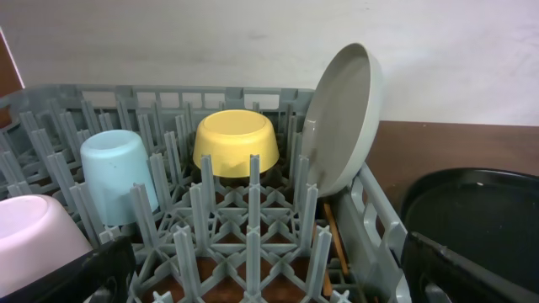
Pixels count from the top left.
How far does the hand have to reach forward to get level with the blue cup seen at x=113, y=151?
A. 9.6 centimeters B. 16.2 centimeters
B

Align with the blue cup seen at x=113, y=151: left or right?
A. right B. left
B

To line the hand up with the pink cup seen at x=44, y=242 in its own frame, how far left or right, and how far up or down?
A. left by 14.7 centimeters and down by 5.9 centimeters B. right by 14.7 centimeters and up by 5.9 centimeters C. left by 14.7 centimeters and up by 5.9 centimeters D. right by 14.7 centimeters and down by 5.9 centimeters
A

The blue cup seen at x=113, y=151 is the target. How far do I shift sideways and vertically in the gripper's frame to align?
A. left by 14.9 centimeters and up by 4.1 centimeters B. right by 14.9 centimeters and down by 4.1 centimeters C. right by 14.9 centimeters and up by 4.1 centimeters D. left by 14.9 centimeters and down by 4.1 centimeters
D

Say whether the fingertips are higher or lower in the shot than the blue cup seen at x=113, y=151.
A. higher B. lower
B

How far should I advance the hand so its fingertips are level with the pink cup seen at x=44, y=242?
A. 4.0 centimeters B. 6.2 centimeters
B

